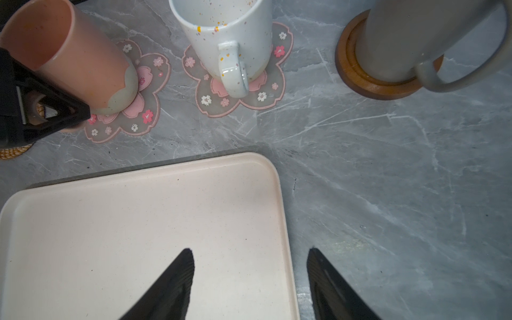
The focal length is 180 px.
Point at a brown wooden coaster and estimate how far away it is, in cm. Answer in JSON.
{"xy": [370, 87], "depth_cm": 20.1}
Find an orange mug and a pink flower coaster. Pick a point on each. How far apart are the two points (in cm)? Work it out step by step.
Orange mug: at (105, 79), depth ≈ 20.3 cm
Pink flower coaster: at (217, 104), depth ≈ 23.8 cm
Gap in the image plane ≈ 12.2 cm
Depth gap = 23.8 - 20.3 = 3.5 cm
Distance = √(gap in the image plane² + depth gap²) = √(12.2² + 3.5²) = 12.7 cm
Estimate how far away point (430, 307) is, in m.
0.166
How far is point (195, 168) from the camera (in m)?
0.223
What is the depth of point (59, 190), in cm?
24.9
